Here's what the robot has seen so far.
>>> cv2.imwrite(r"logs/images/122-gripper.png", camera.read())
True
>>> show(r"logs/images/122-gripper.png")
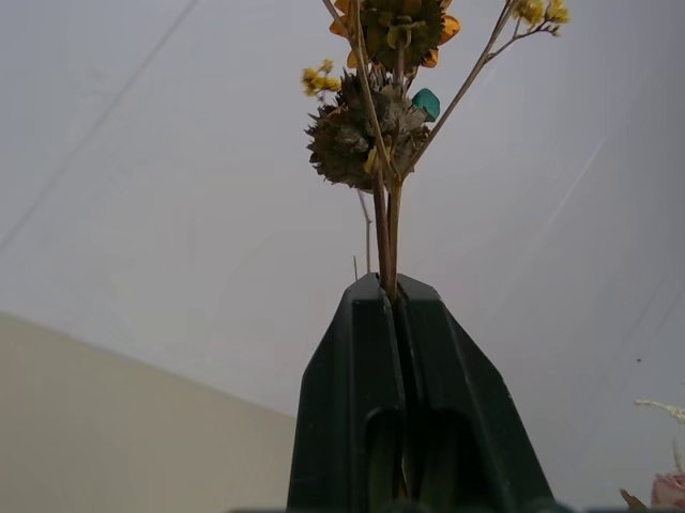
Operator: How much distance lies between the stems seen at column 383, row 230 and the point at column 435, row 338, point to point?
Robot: 1.3 inches
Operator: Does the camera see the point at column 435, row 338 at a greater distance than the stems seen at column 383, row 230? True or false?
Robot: false
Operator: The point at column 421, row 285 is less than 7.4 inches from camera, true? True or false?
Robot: true
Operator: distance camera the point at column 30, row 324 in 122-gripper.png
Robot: 17.5 inches
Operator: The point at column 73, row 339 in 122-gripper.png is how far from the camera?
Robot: 18.6 inches
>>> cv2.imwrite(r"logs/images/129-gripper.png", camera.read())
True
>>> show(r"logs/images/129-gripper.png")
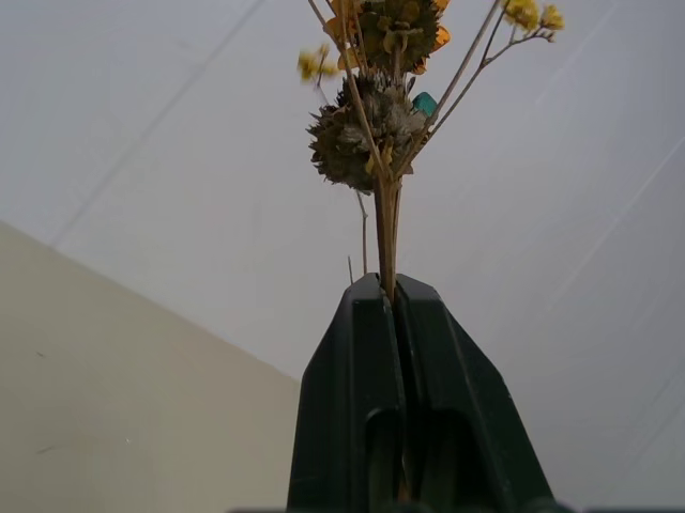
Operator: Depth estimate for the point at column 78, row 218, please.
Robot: 17.3 inches
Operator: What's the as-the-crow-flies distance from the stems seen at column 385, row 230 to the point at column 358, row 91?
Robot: 1.3 inches
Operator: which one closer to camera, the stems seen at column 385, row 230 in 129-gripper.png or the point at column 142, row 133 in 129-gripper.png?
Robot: the stems seen at column 385, row 230 in 129-gripper.png
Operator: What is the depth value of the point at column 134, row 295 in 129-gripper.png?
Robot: 20.0 inches
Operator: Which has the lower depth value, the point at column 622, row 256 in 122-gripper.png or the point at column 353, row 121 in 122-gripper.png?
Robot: the point at column 353, row 121 in 122-gripper.png
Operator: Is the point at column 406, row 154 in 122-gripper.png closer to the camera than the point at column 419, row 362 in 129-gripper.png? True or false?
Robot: false
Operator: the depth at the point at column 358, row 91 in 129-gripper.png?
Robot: 3.9 inches
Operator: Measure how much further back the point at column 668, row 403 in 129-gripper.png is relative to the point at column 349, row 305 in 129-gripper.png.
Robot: 29.1 inches
